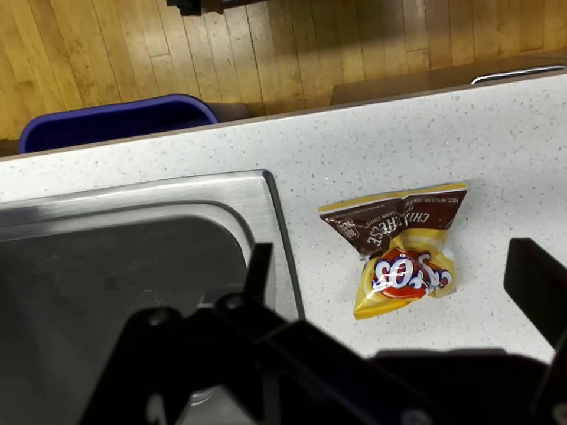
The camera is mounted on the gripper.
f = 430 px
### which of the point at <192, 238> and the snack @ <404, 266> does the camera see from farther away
point at <192, 238>

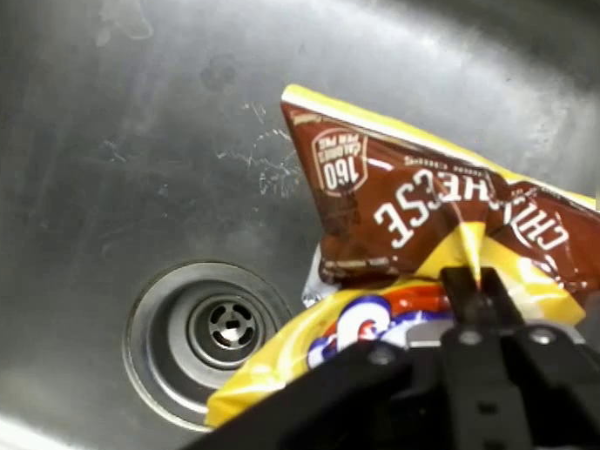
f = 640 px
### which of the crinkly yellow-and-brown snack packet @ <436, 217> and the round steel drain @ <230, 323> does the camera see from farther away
round steel drain

